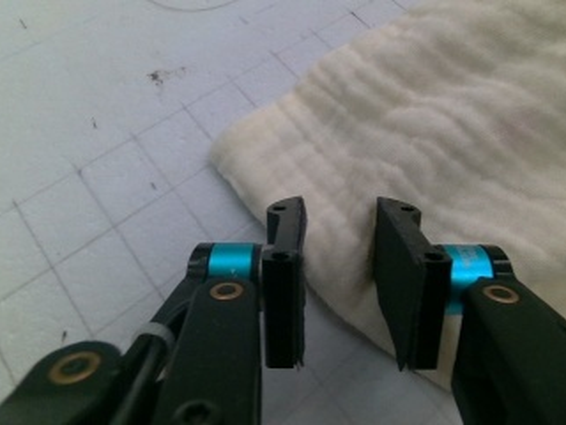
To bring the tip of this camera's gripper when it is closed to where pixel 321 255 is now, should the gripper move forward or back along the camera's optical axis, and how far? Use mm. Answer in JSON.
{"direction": "back", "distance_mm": 19}

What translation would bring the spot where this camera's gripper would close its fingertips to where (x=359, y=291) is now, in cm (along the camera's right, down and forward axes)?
(0.3, 1.2, -2.0)

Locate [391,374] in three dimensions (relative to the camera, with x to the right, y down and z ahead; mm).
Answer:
(29, 44, 102)

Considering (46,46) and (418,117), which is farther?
(46,46)

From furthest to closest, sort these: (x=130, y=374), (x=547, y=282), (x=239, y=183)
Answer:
1. (x=239, y=183)
2. (x=547, y=282)
3. (x=130, y=374)

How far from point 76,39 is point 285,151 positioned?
0.093 meters

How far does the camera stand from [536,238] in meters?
0.088

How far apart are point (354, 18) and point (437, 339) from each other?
0.131 m

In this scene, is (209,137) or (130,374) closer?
(130,374)

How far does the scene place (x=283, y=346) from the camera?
0.075m

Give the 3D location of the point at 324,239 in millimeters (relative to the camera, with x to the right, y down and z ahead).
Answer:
(10, 7, 95)

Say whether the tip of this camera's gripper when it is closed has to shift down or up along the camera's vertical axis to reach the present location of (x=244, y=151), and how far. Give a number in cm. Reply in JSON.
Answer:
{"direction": "up", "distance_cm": 2.8}

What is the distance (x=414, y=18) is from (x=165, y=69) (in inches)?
3.49

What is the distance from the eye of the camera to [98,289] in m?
0.110

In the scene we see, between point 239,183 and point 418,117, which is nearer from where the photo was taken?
point 418,117

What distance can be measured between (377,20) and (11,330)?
0.163m

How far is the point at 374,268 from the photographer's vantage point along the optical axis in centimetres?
9.3

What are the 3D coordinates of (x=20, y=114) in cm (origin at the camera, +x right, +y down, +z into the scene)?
(-8.8, -3.3, 13.3)

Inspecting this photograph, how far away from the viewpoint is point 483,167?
0.319 ft

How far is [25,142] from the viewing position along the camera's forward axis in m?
0.129

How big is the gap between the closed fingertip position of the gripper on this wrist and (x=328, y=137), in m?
0.030

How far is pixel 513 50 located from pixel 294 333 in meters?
0.096

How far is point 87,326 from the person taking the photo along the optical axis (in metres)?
0.106

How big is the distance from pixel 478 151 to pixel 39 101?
0.462ft

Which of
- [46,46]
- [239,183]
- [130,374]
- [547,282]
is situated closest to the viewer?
[130,374]

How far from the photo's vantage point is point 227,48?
0.479 ft

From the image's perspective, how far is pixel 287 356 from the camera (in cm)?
7.6
